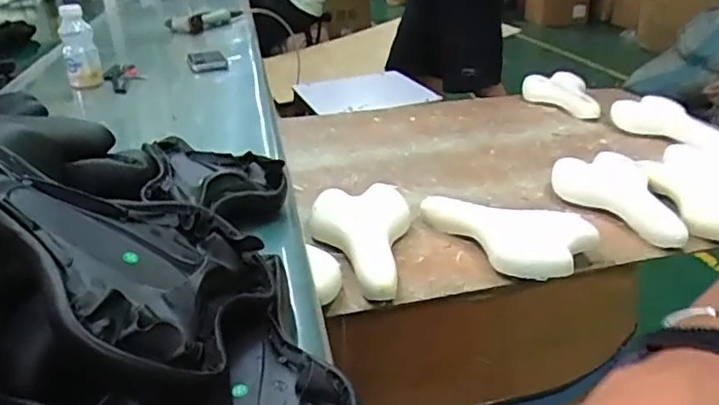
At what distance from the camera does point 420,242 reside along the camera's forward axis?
92.0 cm

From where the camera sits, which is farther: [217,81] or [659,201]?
[217,81]

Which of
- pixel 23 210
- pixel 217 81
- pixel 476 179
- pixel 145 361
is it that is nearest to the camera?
pixel 145 361

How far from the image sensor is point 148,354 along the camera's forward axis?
0.340m

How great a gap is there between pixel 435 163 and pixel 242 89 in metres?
0.448

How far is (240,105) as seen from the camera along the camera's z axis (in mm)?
1271

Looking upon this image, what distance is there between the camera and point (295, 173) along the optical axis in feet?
3.867

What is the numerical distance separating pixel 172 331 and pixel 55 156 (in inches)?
10.25

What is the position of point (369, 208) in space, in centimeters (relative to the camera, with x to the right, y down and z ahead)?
(1.6, 1.0, 94.0)

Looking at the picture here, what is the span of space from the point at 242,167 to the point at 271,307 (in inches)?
11.02

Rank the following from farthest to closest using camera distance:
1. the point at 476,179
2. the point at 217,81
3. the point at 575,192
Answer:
1. the point at 217,81
2. the point at 476,179
3. the point at 575,192

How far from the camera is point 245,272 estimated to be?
0.422 metres

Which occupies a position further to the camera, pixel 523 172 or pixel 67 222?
pixel 523 172

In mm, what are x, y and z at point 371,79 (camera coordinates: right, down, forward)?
(42, -453, 2173)

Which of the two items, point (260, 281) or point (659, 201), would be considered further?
point (659, 201)

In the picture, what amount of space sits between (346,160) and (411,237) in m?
0.380

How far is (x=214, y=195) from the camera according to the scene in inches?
24.79

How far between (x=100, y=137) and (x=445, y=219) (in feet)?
1.774

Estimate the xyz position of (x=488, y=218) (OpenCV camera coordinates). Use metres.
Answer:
(0.196, 0.024, 0.896)

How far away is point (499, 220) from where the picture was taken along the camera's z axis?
2.922 feet

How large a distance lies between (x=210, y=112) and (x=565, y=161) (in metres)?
0.779

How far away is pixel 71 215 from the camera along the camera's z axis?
399mm

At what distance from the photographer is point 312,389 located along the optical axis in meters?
0.343
